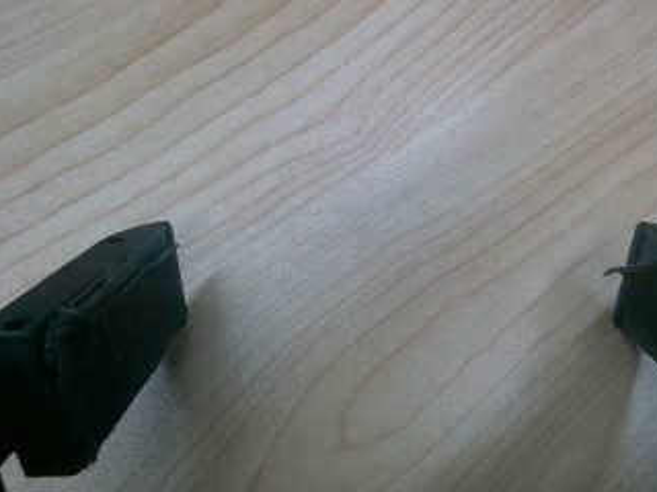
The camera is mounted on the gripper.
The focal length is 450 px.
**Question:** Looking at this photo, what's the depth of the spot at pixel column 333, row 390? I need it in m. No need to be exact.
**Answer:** 0.09

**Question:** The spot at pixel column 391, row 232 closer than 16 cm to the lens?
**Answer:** yes

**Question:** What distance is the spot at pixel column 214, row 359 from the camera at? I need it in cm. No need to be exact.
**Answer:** 10

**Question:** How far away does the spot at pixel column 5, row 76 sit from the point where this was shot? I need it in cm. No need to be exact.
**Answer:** 13

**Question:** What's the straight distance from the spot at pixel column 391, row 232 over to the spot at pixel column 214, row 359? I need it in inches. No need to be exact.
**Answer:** 2

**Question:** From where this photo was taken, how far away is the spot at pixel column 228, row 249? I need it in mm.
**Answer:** 107

